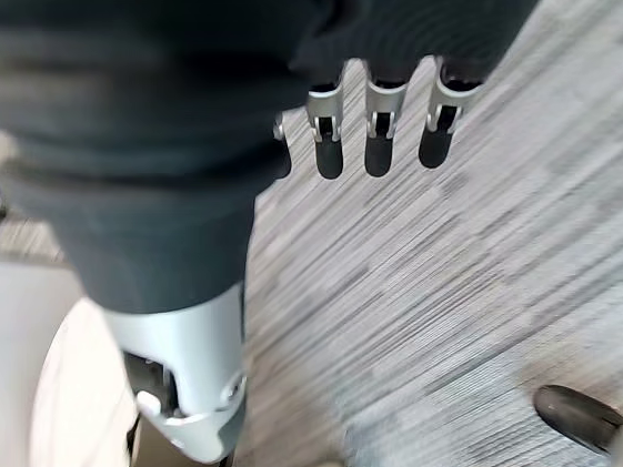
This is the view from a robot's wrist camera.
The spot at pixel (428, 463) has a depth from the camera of 61.0 cm.
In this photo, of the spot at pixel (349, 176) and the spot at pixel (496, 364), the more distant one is the spot at pixel (349, 176).
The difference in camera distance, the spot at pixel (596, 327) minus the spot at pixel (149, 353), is 45.7 cm.
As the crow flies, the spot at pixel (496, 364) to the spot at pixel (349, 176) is 49.7 cm.
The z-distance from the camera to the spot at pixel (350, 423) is 70.5 cm.
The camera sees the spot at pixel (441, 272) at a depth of 67.0 cm.
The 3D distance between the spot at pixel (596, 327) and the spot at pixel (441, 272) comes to 24.0 cm.
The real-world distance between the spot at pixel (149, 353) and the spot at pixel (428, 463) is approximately 70.8 cm.
